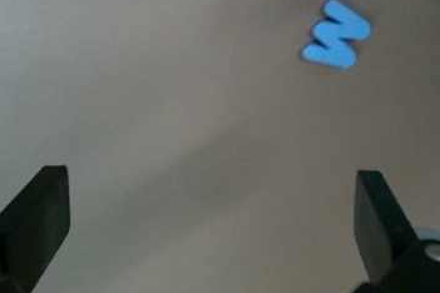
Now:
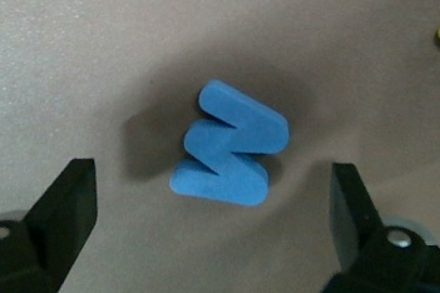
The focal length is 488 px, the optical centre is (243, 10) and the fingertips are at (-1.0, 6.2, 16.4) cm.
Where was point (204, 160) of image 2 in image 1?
[323, 41]
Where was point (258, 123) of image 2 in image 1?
[355, 23]
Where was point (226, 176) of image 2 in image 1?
[334, 50]
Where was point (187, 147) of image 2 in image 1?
[314, 34]
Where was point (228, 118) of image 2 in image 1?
[339, 19]
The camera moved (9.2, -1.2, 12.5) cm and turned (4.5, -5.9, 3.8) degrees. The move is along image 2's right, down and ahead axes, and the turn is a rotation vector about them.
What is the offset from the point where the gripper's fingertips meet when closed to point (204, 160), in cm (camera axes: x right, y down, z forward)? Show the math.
Same point in image 1: (323, 41)
Lens distortion: small
Without the rotation = (323, 41) rotated by (-4.5, 5.9, -3.8) degrees = (380, 74)
Disparity in x = 380 - 204 = 176 px
Pixels from centre = 380 - 243 = 137 px
Depth = (focal length · move right - pixels from centre · move ahead) / disparity = (488 · 9.2 - 137 · 12.5) / 176 = (4489.6 - 1712.5) / 176 = 2777.1 / 176 = 15.8 cm
Right of the camera = (x - centre x) · depth / focal length = (204 - 243) · 15.8 / 488 = -1.3 cm
Down from the camera = (y - centre y) · depth / focal length = (160 - 10) · 15.8 / 488 = 4.9 cm
Offset = (right, down, depth) - fingertips = (-1.3, 4.9, 15.8) - (-1.0, 6.2, 16.4) = (-0.3, -1.3, -0.6) cm
Is that point where the fingertips would close? maybe
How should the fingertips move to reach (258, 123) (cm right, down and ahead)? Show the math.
Same point in image 1: (355, 23)
Lens distortion: small
Without the rotation = (355, 23) rotated by (-4.5, 5.9, -3.8) degrees = (412, 53)
Disparity in x = 412 - 258 = 154 px
Pixels from centre = 412 - 243 = 169 px
Depth = (focal length · move right - pixels from centre · move ahead) / disparity = (488 · 9.2 - 169 · 12.5) / 154 = (4489.6 - 2112.5) / 154 = 2377.1 / 154 = 15.4 cm
Right of the camera = (x - centre x) · depth / focal length = (258 - 243) · 15.4 / 488 = 0.5 cm
Down from the camera = (y - centre y) · depth / focal length = (123 - 10) · 15.4 / 488 = 3.6 cm
Offset = (right, down, depth) - fingertips = (0.5, 3.6, 15.4) - (-1.0, 6.2, 16.4) = (1.5, -2.6, -1.0) cm
Is that point where the fingertips would close? no
